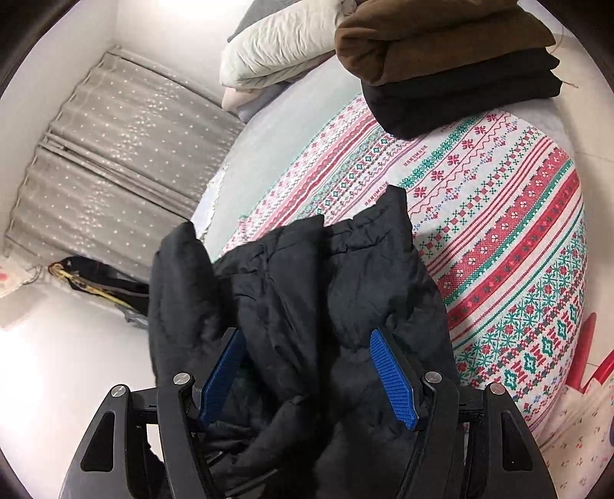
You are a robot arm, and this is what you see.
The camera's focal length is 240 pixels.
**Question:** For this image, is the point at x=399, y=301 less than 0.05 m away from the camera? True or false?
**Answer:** false

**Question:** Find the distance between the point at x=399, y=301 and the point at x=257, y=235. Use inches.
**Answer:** 15.2 in

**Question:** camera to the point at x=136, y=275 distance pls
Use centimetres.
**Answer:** 181.0 cm

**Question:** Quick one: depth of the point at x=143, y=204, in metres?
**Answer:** 1.753 m

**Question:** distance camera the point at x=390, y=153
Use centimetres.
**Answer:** 28.6 cm

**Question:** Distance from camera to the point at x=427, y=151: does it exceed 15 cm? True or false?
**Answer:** true

